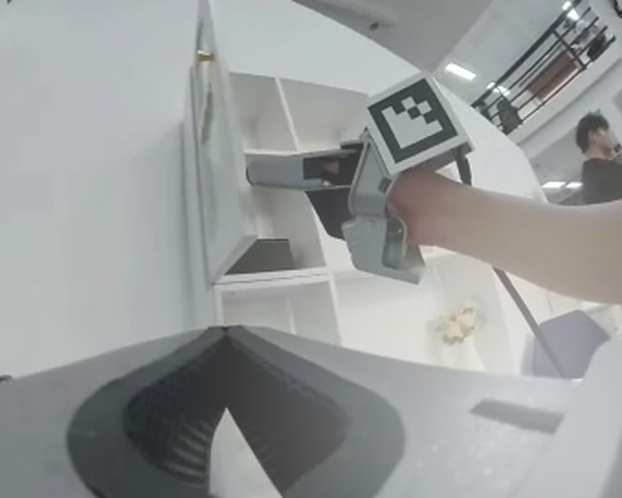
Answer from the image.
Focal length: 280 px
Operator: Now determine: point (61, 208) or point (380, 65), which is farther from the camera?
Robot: point (380, 65)
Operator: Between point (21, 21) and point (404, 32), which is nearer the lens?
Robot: point (21, 21)
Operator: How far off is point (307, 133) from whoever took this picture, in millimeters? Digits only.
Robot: 1128
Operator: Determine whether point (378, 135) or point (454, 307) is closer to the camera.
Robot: point (378, 135)
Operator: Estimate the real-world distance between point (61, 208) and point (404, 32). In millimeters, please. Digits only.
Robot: 7441
